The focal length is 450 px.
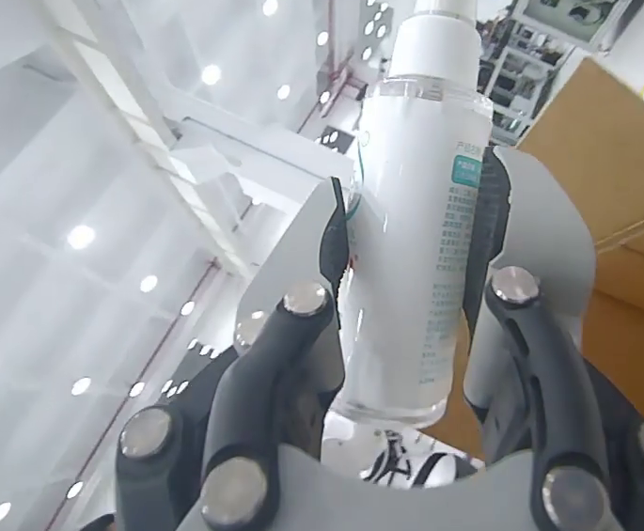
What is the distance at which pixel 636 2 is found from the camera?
9.185 feet

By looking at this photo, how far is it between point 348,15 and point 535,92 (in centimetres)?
391.4

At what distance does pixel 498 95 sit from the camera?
5.07m

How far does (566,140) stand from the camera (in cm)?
30.5

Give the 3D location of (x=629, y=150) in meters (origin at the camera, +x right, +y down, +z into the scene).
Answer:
(0.207, -0.075, 0.268)

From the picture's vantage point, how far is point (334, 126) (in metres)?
7.91

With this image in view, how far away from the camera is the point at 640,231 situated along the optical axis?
32.4 centimetres

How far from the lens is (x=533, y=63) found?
4885 mm

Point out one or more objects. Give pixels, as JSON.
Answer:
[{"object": "white spray bottle", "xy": [418, 209]}]

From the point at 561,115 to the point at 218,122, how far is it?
540.3cm

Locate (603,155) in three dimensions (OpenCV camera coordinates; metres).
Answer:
(0.201, -0.077, 0.290)

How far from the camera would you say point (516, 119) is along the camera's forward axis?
4889mm

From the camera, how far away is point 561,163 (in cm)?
33.0
